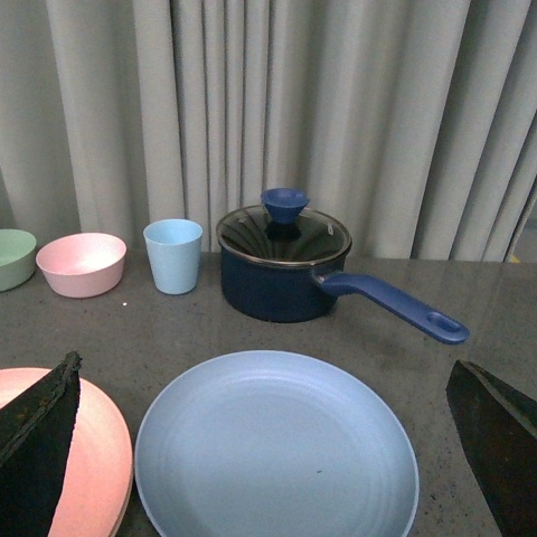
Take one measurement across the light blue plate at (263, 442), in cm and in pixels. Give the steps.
True span: about 21.9 cm
Opposite edges: (137, 444), (410, 444)
Span in the image = 410 - 137 = 273 px
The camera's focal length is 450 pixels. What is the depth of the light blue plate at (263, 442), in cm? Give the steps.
Distance from the camera = focal length * true span / span in the image = 450 * 21.9 / 273 = 36.1 cm
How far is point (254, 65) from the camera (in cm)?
55.1
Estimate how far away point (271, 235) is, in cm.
55.5
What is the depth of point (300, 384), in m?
0.439
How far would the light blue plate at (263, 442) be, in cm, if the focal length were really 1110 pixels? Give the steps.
Distance from the camera = focal length * true span / span in the image = 1110 * 21.9 / 273 = 89.0 cm
